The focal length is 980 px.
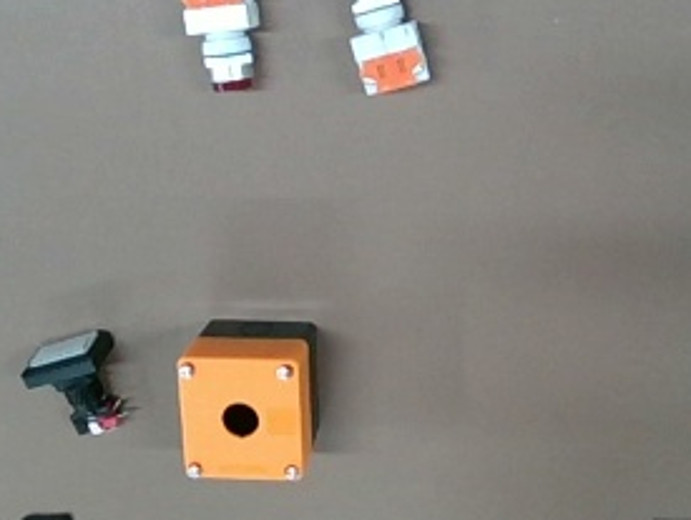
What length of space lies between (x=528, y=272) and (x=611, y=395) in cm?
9.8

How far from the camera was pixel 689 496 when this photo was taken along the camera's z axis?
24.61 inches

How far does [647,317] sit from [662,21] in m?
0.181

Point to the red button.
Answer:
[217,11]

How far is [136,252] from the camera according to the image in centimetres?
62.8

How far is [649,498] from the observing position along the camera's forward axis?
63.0 centimetres

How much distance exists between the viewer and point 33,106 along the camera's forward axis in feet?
1.997

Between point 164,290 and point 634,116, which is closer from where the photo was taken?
point 634,116

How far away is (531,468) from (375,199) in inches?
8.05

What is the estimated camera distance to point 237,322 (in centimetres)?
63.2

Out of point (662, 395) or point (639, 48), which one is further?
point (662, 395)

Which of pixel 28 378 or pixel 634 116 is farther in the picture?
pixel 28 378

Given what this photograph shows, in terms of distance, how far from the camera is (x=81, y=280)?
63.9cm

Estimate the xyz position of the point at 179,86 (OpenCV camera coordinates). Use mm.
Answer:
(-99, -105, 592)

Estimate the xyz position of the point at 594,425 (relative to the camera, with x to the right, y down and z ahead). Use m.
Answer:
(0.160, 0.106, 0.620)

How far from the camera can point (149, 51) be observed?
588 millimetres

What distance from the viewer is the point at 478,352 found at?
2.020 feet

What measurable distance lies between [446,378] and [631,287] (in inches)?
5.13
